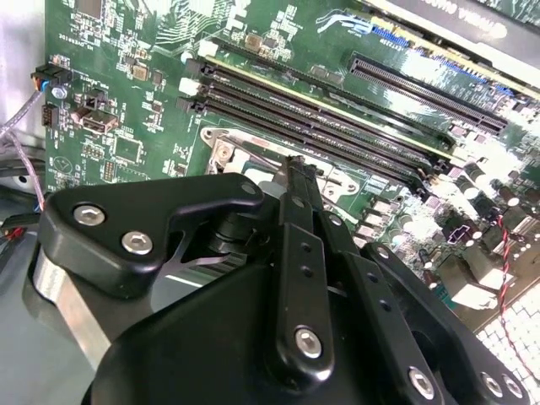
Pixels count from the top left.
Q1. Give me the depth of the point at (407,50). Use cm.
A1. 16.5 cm from the camera.

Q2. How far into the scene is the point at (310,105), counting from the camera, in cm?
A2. Approximately 18.0 cm.

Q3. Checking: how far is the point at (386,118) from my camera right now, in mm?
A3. Roughly 183 mm from the viewpoint.

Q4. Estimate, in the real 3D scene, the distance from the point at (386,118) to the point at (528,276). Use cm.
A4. roughly 13.2 cm

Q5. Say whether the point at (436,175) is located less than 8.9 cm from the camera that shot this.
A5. no

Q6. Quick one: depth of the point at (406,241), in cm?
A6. The point at (406,241) sits about 23.1 cm away.

